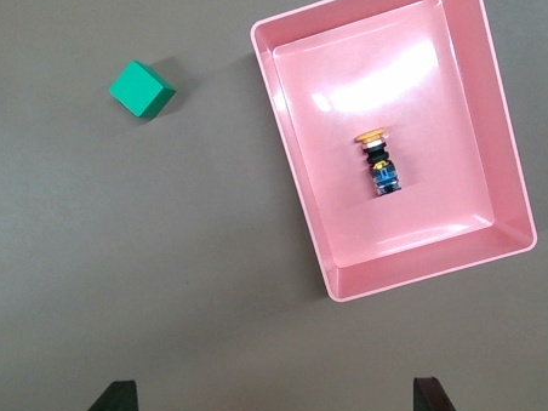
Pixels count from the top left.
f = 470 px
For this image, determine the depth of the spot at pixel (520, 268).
60 cm
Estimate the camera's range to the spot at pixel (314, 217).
57 cm
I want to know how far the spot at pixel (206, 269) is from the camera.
64 cm
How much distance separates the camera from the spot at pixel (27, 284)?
67 cm
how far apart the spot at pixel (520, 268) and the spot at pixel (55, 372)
67 cm
